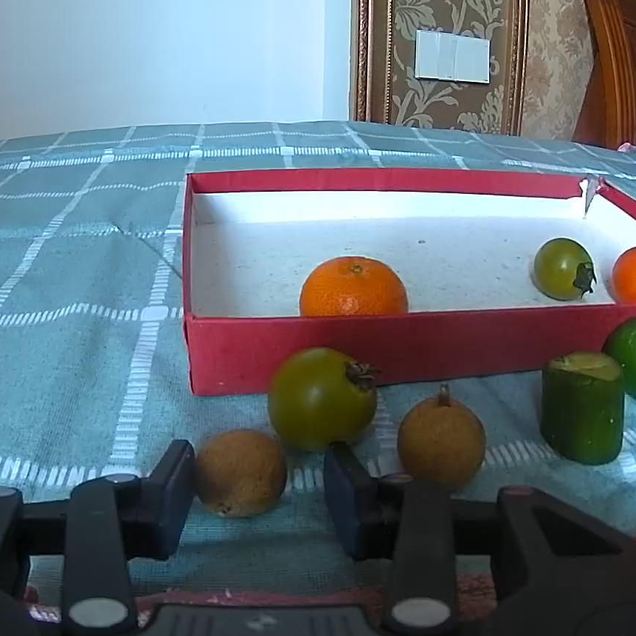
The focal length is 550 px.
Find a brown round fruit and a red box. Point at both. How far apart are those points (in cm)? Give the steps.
Brown round fruit: at (240, 473), depth ≈ 14.7 cm
Red box: at (423, 344), depth ≈ 19.9 cm
Difference across the image ≈ 7.4 cm
Depth difference = 19.9 − 14.7 = 5.2 cm
Distance = √(difference across the image² + depth difference²) = √(7.4² + 5.2²) = 9.0 cm
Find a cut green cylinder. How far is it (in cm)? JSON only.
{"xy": [582, 406], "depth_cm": 16.2}
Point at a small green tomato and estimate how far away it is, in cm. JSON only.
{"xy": [562, 267], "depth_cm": 25.6}
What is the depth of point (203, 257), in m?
0.310
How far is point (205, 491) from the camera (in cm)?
14.8
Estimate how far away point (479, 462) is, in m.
0.157
